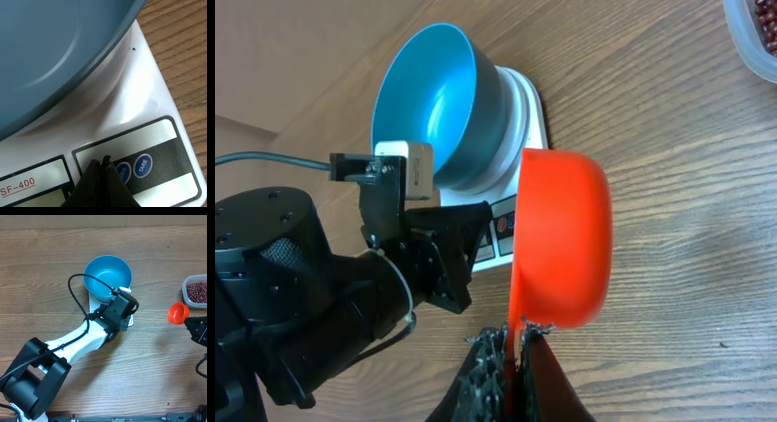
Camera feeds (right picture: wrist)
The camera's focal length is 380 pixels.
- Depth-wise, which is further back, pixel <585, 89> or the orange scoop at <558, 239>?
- pixel <585, 89>
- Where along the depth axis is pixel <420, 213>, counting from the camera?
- 31.1cm
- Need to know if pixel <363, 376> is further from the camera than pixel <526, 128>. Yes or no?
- yes
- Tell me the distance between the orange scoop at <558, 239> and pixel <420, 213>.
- 22.8cm
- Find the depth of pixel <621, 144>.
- 33.0cm
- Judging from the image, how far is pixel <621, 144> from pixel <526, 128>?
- 9.5cm
